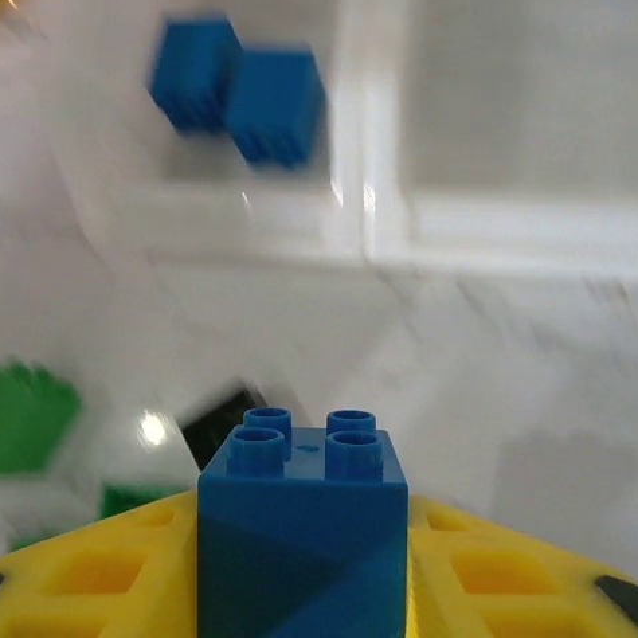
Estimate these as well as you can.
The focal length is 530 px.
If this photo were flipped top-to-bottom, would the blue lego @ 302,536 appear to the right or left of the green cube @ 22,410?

right

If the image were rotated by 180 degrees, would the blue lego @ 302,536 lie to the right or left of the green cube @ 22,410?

left

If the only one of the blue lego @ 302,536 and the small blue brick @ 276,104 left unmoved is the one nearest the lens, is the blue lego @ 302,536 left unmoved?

yes

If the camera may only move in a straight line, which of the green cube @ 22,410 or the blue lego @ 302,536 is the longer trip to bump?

the green cube

